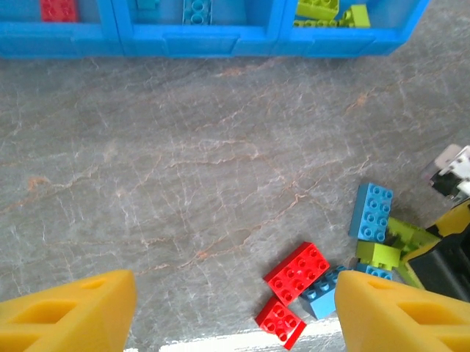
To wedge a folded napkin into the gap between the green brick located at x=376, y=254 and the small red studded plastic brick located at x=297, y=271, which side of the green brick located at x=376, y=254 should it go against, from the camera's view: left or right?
Left.
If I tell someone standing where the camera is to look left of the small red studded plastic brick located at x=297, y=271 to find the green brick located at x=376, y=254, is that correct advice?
No.
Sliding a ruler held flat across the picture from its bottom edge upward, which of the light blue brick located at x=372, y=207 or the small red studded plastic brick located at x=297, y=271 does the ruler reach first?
The small red studded plastic brick.
